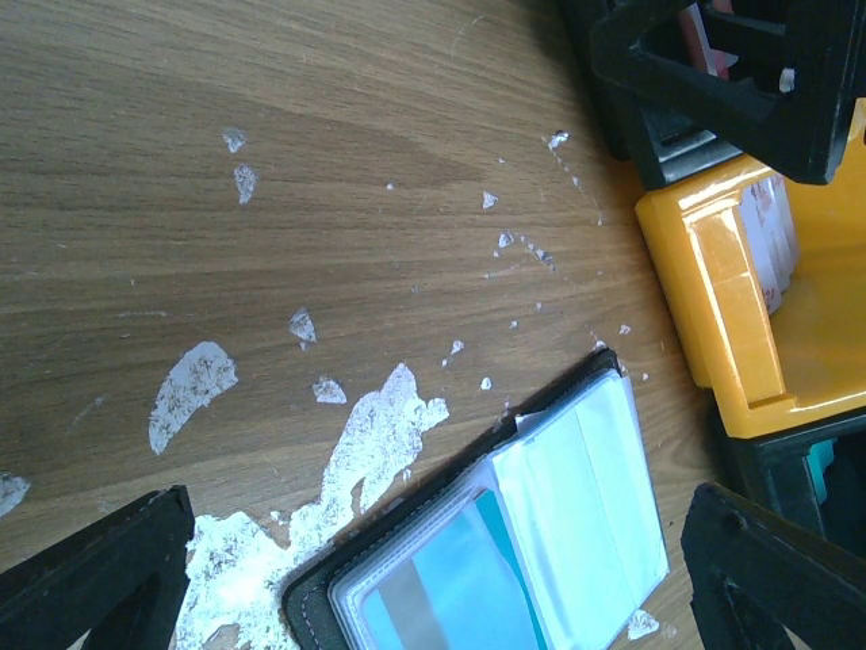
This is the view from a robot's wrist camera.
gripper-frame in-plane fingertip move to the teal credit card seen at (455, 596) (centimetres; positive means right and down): [1, 7]
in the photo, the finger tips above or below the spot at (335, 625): above
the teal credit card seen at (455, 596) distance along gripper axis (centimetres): 4
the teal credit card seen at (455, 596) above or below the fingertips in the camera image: below
